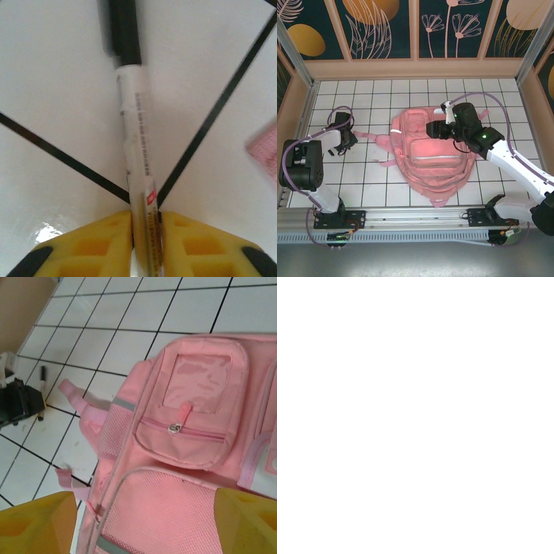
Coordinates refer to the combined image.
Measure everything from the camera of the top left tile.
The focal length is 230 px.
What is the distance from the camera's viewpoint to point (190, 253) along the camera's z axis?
0.07 metres

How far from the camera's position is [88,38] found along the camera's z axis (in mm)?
92

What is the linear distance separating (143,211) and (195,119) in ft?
0.14

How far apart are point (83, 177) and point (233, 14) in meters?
0.09

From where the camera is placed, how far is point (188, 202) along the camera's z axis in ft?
0.31

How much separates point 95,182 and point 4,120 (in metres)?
0.04

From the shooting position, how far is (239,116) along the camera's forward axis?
93 millimetres

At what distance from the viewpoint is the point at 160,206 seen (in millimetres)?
94

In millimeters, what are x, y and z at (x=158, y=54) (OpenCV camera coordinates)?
(8, -34, 93)

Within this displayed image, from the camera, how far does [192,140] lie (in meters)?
0.09

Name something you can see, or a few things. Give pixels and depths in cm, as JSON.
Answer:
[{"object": "pen", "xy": [134, 116], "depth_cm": 8.0}]

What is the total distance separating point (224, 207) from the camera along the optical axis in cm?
9.5

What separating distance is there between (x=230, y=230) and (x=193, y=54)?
0.07 meters

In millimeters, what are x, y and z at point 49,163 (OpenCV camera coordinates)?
(-36, 10, 94)

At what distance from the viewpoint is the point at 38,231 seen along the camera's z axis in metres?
0.10
